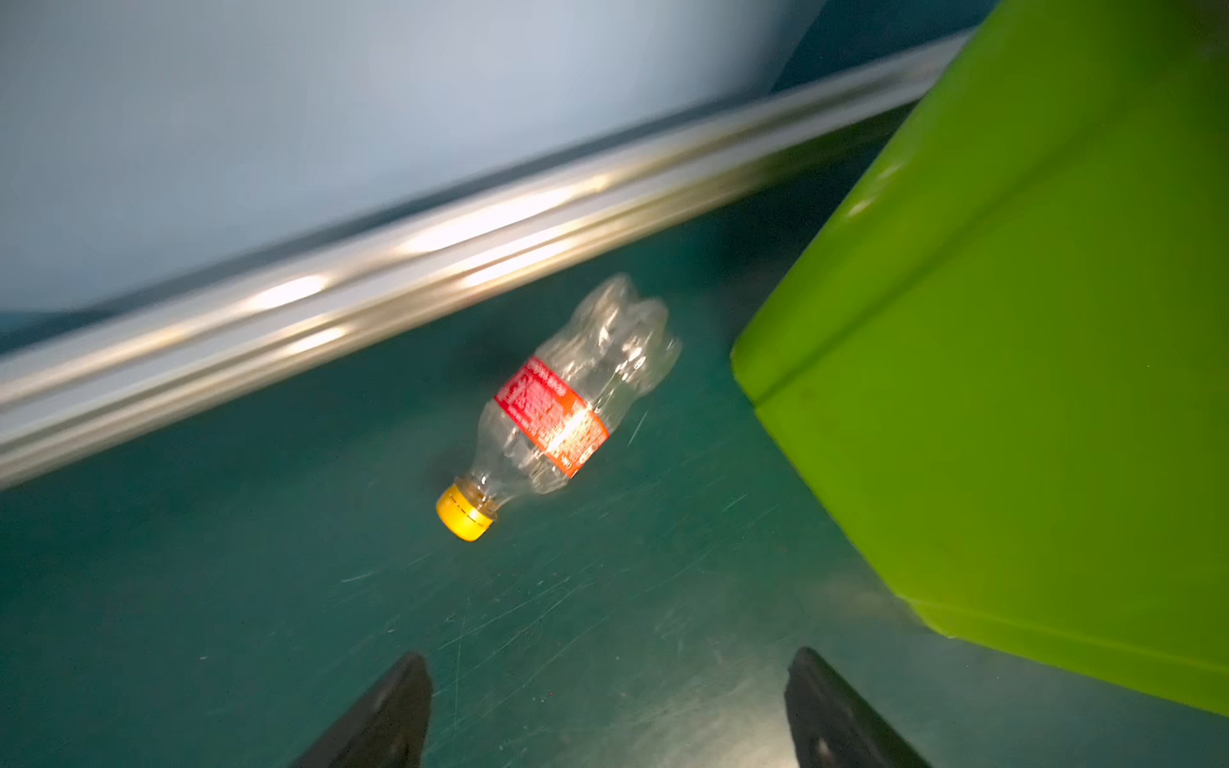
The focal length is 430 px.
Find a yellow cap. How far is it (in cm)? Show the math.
Position in the image: (463, 518)
Opposite edges: (441, 496), (482, 534)
Span in the image = √((482 - 441)² + (534 - 496)²) = 56 px
Actual span ≈ 2.9 cm
Depth = focal length · actual span / span in the image = 430 · 2.9 / 56 = 22.3 cm
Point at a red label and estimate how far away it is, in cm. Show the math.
Position in the image: (552, 414)
Opposite edges: (513, 377), (591, 453)
Span in the image = √((591 - 513)² + (453 - 377)²) = 109 px
Actual span ≈ 5.5 cm
Depth = focal length · actual span / span in the image = 430 · 5.5 / 109 = 21.7 cm
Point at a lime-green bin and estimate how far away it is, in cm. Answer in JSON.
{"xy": [983, 353], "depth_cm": 14.2}
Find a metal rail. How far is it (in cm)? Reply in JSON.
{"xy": [121, 377], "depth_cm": 18.2}
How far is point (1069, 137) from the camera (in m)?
0.106
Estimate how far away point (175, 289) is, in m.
0.202
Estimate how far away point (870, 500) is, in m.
0.238
